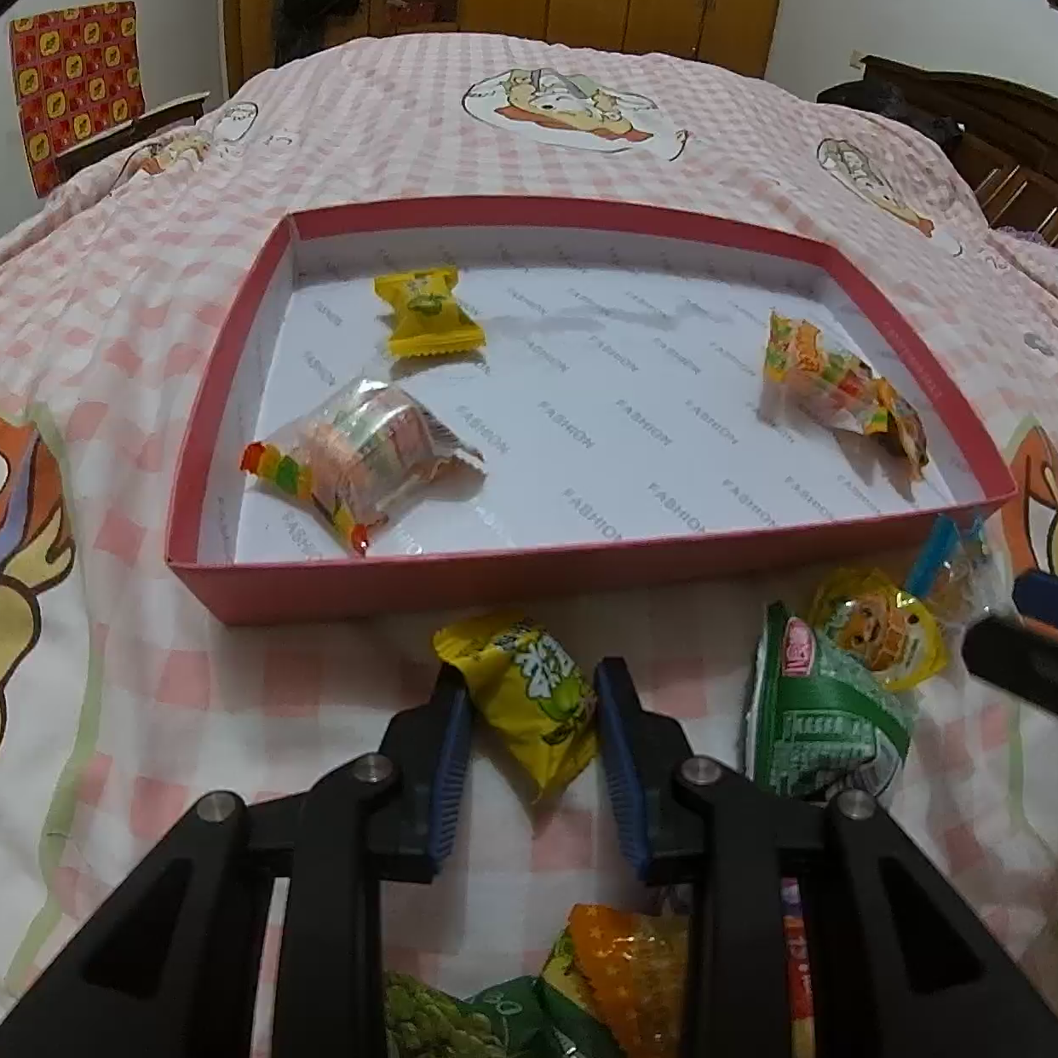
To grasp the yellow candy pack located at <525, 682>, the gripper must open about 2.2 cm.
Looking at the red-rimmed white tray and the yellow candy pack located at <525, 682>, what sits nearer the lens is the yellow candy pack.
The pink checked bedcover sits 10.8 cm from the camera.
